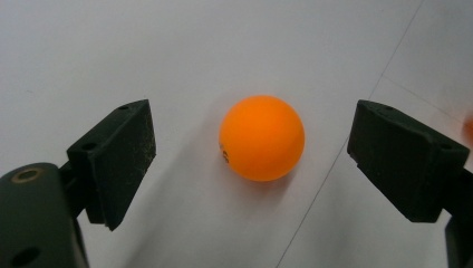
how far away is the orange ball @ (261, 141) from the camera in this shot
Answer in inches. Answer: 3.8 inches
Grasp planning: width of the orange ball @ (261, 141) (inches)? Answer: 1.4 inches
